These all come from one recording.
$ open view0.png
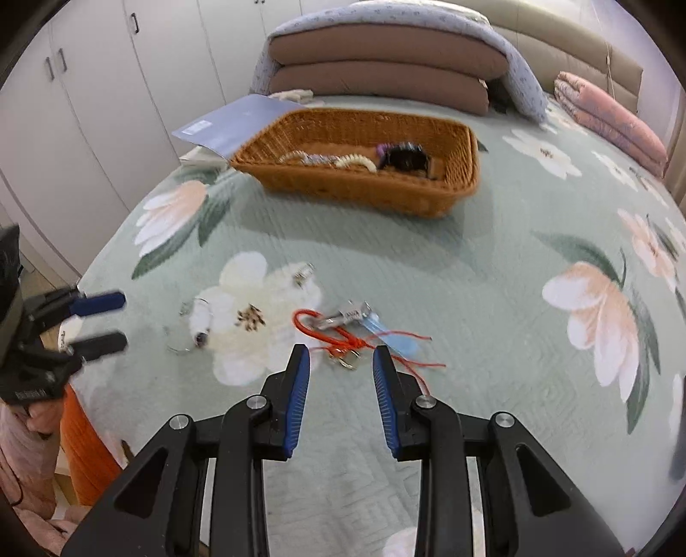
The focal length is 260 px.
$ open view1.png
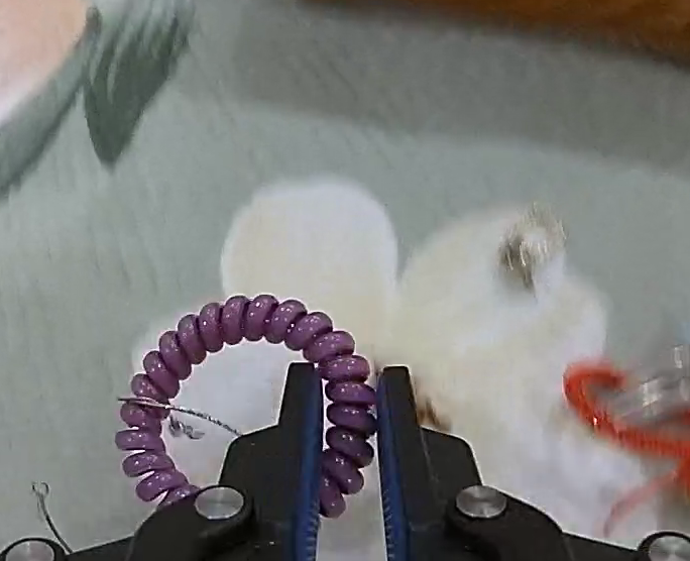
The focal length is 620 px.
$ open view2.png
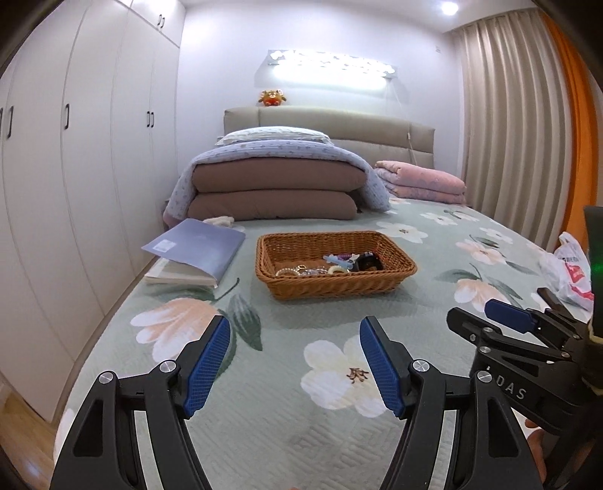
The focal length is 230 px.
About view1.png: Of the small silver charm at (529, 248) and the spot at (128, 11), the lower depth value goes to the small silver charm at (529, 248).
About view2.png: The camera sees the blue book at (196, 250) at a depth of 19 inches.
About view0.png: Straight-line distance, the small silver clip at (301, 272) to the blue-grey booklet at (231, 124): 16 inches.
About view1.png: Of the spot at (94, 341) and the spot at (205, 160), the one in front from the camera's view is the spot at (94, 341).
